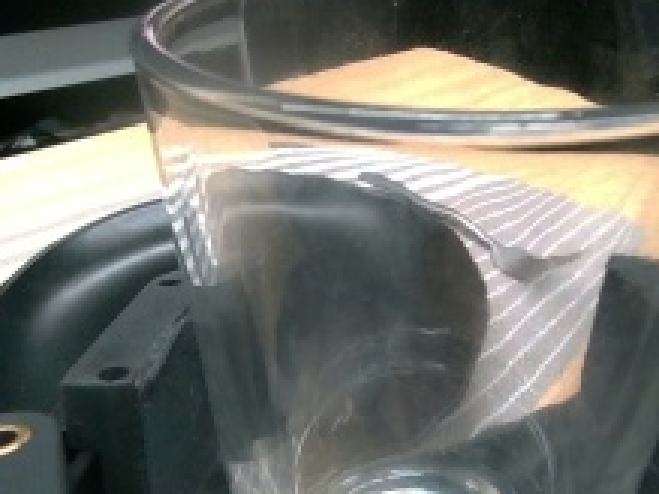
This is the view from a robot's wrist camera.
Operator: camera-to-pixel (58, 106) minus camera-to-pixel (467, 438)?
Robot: The gap is 1.996 meters.
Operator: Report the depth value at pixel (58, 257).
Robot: I'd say 0.310 meters.
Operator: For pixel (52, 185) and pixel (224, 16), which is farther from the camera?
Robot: Looks like pixel (52, 185).
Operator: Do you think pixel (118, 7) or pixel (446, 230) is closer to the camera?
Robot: Pixel (446, 230), it seems.
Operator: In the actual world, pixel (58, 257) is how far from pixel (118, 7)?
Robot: ~1.821 meters
